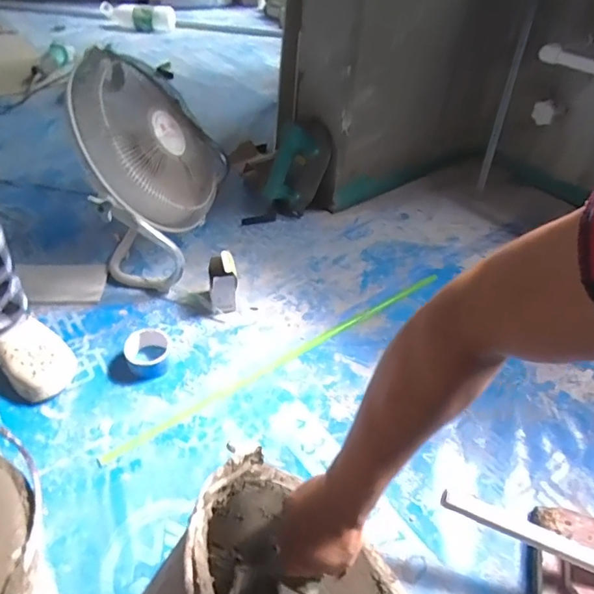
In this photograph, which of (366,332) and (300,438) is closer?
(300,438)

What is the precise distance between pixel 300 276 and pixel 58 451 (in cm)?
58.6

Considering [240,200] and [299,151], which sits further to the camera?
[240,200]

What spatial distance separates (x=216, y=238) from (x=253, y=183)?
22.0cm

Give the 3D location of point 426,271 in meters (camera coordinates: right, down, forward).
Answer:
(0.308, -0.061, 1.160)

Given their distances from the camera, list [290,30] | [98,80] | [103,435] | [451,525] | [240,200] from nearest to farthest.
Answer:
[451,525] → [103,435] → [98,80] → [290,30] → [240,200]

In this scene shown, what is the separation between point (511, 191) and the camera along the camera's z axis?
4.274ft

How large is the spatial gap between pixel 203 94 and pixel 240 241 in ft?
2.622

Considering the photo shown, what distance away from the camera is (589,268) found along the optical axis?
0.258 metres

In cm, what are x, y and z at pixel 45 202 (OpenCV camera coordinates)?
(-64.8, -24.3, 124.8)

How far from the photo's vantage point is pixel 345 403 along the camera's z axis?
86.7 centimetres

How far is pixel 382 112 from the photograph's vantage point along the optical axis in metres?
1.273

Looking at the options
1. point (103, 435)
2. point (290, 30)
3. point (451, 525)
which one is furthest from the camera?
point (290, 30)

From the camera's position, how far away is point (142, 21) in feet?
6.955

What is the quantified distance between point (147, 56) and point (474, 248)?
4.865ft

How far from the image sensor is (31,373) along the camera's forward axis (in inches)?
32.82

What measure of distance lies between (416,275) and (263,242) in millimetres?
376

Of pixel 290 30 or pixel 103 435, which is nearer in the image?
pixel 103 435

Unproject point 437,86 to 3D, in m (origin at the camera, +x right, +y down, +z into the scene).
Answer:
(0.387, -0.580, 1.340)

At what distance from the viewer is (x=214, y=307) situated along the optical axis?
0.999m

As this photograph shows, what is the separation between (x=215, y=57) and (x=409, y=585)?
1.945 meters

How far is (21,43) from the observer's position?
1904 millimetres

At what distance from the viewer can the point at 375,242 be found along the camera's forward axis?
118.6 centimetres
